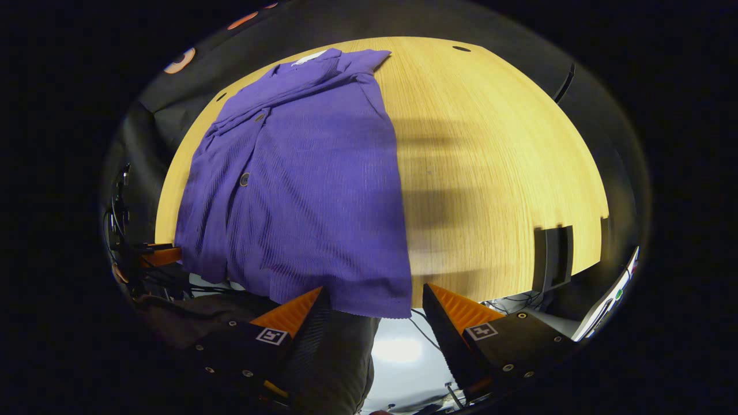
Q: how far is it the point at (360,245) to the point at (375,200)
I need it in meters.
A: 0.045m
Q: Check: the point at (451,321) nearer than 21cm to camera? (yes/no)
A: yes
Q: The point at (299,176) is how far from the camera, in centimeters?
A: 17.1cm
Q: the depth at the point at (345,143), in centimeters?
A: 17.6cm
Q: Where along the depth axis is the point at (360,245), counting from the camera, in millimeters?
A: 150mm
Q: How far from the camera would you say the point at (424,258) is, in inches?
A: 5.8in
